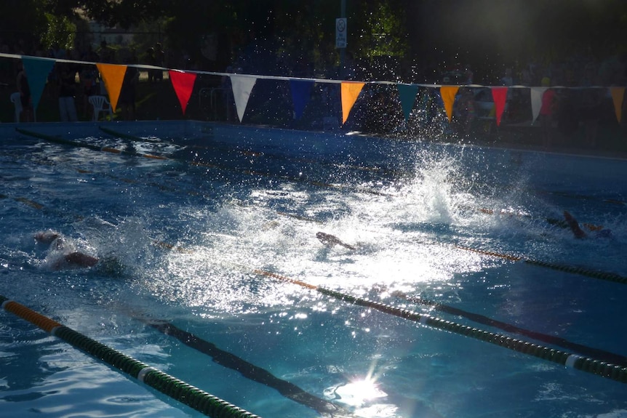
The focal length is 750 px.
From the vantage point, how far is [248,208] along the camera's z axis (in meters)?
9.05

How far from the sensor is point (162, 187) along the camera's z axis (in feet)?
34.1

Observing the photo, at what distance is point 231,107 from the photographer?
61.7 feet

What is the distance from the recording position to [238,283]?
5984mm

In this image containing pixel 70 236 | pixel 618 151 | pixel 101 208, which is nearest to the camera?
pixel 70 236

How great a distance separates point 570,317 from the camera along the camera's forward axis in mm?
5488

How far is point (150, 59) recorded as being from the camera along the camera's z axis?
2422 cm

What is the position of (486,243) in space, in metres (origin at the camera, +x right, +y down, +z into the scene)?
(1.75, 0.35, 7.56)

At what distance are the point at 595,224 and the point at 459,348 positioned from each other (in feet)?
14.6

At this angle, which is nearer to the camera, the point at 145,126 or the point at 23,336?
the point at 23,336

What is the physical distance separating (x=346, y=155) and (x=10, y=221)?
24.9 feet

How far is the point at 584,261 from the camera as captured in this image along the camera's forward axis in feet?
22.6

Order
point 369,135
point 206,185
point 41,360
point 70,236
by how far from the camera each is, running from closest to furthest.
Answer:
point 41,360 → point 70,236 → point 206,185 → point 369,135

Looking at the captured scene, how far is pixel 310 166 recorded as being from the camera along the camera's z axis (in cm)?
1302

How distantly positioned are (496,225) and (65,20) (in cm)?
3665

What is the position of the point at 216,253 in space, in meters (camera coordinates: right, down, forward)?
(-0.89, 0.41, 6.88)

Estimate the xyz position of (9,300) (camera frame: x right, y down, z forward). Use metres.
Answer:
(-2.11, 0.64, 5.20)

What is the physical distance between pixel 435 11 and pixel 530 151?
24.3 feet

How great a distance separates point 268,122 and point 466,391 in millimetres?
14325

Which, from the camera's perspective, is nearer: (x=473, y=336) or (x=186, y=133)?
(x=473, y=336)

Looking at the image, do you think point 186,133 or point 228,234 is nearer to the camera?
point 228,234

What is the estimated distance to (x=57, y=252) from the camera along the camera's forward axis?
6.44 metres

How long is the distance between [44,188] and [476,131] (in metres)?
8.88
